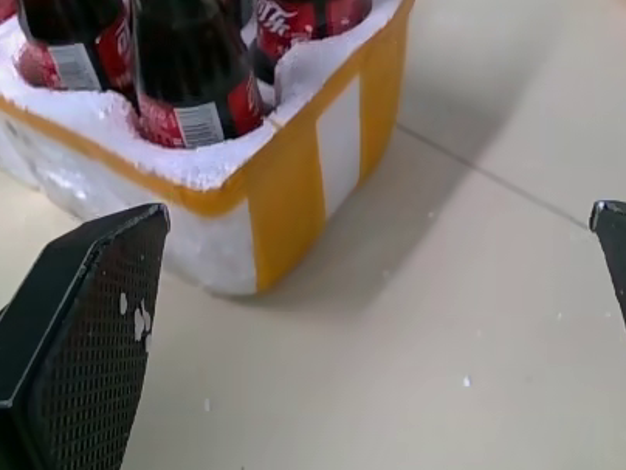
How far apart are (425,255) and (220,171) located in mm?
145

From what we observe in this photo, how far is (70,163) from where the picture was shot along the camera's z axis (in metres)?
0.279

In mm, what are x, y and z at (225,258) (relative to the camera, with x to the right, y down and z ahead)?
(-38, 9, 262)

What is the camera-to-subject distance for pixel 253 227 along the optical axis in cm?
25.4

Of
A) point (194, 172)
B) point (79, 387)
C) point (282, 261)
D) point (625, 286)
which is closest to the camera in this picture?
point (79, 387)

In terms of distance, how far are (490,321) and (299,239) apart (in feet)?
0.332

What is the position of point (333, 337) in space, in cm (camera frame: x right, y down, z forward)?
(1.0, 4.9, 30.5)

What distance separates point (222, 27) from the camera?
226 mm

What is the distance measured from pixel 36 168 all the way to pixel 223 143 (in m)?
0.135

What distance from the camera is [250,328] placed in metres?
0.309

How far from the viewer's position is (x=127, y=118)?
0.253 meters

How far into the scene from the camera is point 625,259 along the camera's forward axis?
0.095m

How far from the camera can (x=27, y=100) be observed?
26.3 centimetres

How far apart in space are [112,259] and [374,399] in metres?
0.228

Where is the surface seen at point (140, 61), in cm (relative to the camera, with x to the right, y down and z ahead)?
(-6.6, -6.6, 22.6)

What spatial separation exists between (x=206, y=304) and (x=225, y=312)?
1.1cm

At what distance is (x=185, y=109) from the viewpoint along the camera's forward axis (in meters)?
0.233

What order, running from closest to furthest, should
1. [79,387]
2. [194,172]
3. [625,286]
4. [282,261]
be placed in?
[79,387] < [625,286] < [194,172] < [282,261]

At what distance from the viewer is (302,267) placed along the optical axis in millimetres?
327

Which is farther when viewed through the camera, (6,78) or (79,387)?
(6,78)

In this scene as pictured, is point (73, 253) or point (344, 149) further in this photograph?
point (344, 149)

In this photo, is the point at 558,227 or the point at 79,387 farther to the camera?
the point at 558,227

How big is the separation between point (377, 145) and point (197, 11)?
14.3 centimetres
